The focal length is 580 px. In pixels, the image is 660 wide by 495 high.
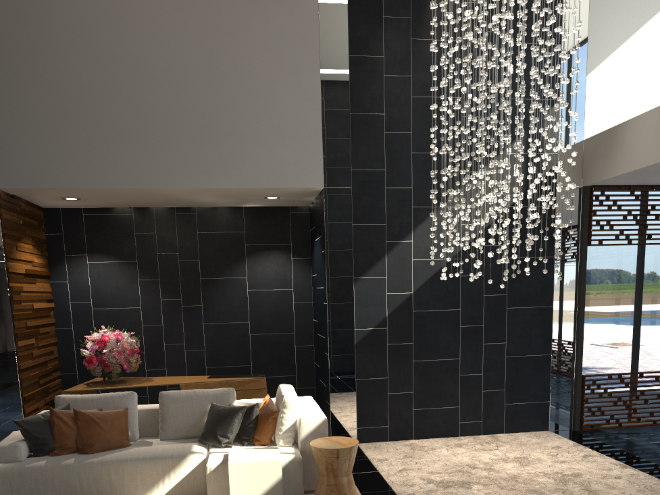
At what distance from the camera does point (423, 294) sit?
21.4 feet

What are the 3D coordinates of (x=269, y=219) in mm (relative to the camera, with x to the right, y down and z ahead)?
(-756, -335, 7631)

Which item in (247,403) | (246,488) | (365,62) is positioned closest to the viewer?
(246,488)

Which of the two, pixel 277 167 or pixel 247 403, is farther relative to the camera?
pixel 277 167

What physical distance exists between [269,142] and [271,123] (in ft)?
0.61

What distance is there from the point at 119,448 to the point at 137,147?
9.88 feet

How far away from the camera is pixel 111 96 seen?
6.20m

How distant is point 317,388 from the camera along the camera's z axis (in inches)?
287

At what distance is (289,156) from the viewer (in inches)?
253

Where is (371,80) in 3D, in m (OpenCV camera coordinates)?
(0.43, -1.67, 6.61)

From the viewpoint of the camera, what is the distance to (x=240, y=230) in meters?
7.57

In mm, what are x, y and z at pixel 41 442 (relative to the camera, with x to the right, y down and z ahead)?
(-2402, 1587, 4609)

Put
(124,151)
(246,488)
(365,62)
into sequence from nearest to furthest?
1. (246,488)
2. (124,151)
3. (365,62)

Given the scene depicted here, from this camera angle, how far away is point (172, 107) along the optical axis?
6.28 m

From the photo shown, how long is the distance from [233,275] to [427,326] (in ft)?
8.46

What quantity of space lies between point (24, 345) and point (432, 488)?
4.44 m

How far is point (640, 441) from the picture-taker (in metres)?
6.08

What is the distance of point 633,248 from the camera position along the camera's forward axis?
694cm

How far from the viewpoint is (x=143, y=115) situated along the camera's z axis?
6.23 metres

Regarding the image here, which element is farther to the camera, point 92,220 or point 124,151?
point 92,220

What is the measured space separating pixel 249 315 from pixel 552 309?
369cm

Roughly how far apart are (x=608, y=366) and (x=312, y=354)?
3.64 metres

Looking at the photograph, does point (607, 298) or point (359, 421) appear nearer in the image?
point (359, 421)
